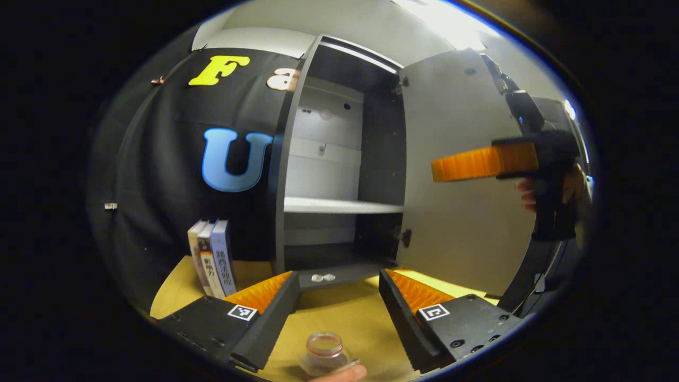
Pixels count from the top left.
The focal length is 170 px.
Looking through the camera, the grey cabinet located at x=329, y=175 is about 66.7 cm away.
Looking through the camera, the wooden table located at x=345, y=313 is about 38.6 cm away.
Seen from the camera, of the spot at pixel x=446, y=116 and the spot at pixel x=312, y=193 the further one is the spot at pixel x=312, y=193.
